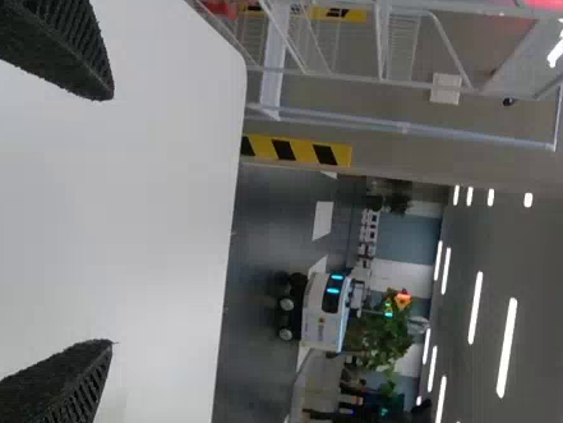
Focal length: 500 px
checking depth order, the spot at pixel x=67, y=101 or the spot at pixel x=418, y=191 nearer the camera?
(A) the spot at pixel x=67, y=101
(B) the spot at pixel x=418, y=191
(A)

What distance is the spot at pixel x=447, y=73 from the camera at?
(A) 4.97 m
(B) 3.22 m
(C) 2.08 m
(C)

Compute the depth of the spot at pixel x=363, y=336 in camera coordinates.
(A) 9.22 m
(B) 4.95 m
(A)

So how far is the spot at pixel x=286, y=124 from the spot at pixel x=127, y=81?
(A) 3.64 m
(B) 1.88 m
(B)

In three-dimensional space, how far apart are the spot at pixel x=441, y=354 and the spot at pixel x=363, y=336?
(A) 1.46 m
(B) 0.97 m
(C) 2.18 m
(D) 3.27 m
(A)

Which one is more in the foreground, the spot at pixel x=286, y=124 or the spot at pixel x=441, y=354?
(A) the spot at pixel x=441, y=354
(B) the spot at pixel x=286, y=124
(B)

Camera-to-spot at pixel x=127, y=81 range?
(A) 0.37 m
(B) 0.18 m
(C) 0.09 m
(A)

